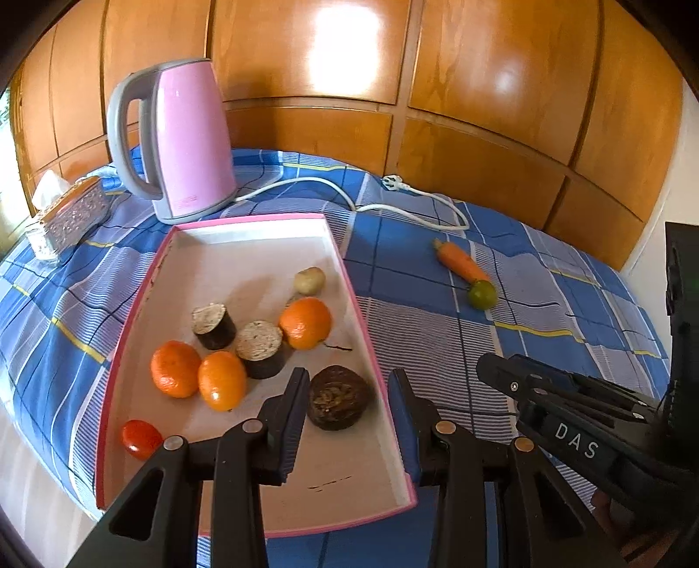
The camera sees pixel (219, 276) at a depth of 25.0 centimetres.
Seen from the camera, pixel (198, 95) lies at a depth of 22.6 centimetres.
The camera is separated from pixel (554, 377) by 12.8 centimetres.
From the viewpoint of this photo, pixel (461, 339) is 23.9 centimetres away.
